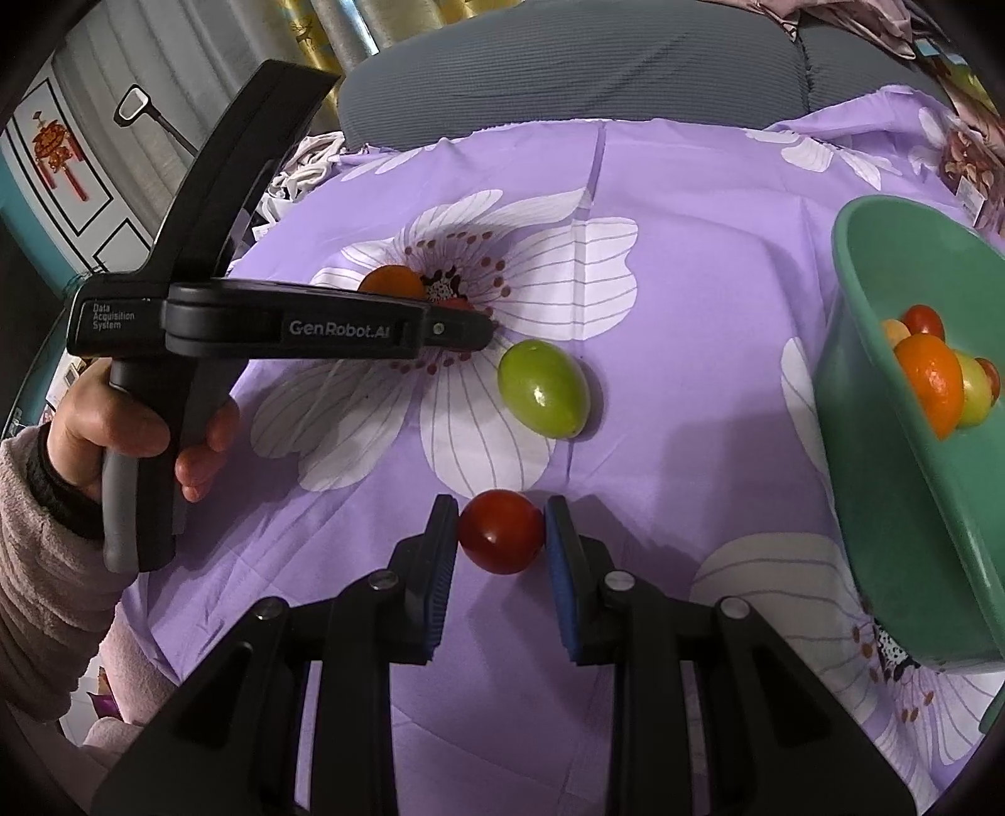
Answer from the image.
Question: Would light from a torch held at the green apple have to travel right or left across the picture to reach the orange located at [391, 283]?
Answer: Left.

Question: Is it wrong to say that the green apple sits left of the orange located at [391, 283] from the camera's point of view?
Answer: Yes.

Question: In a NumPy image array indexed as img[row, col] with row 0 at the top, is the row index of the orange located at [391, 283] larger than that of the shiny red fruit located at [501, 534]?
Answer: No.

